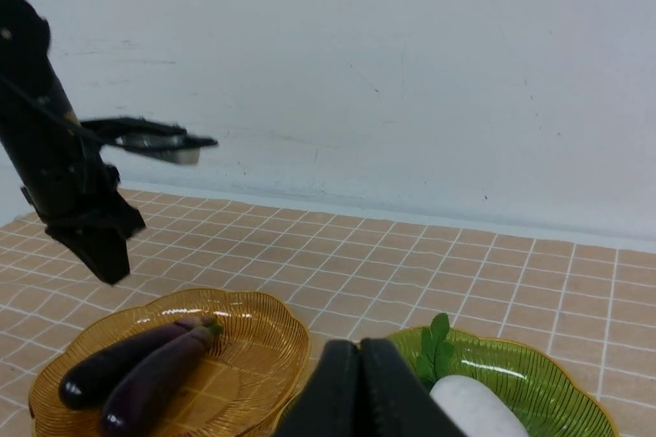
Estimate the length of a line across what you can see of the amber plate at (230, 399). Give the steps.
Physical span ≈ 24.5 cm
Edges: (42, 370), (302, 370)
Span in the image = 302 - 42 = 260 px
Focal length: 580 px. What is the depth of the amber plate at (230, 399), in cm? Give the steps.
Distance from the camera = focal length × physical span / span in the image = 580 × 24.5 / 260 = 54.7 cm
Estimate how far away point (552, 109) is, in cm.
70.3
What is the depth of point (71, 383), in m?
0.491
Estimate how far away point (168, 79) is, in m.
0.918
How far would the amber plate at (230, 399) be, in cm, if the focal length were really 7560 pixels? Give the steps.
Distance from the camera = focal length × physical span / span in the image = 7560 × 24.5 / 260 = 712.4 cm
